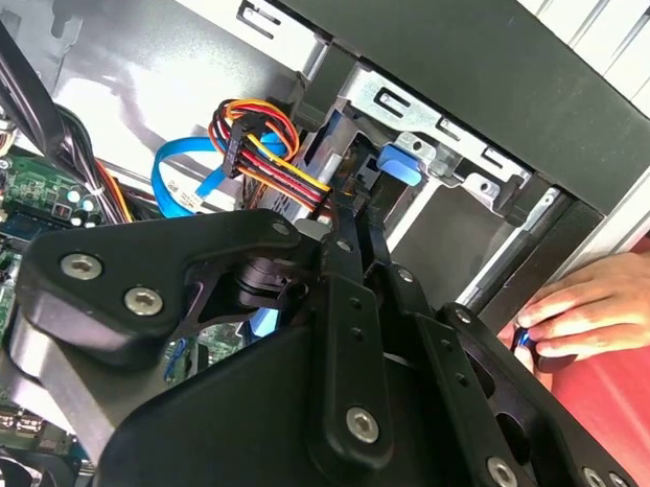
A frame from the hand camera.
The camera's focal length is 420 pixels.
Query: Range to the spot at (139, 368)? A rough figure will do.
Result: Roughly 3in.
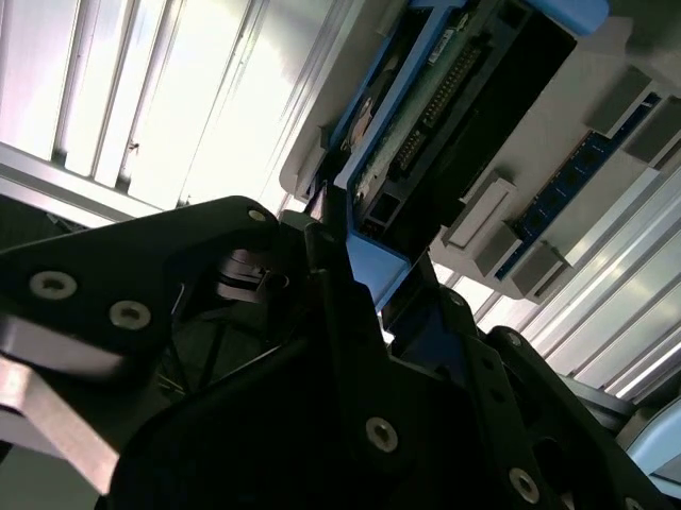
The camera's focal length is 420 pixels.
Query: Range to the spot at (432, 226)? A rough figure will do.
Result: Roughly 5in.
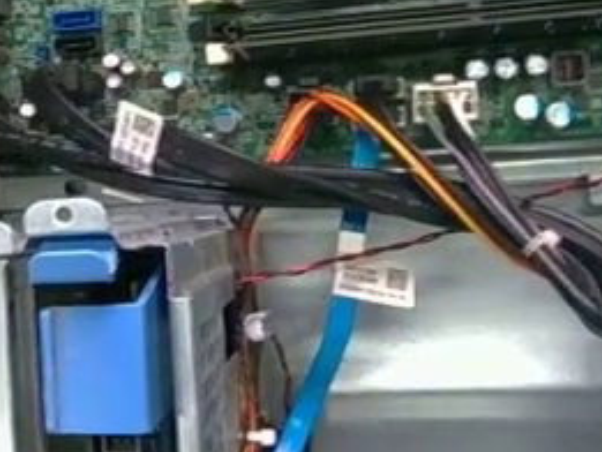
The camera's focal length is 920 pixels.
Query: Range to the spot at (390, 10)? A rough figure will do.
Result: Roughly 12in.
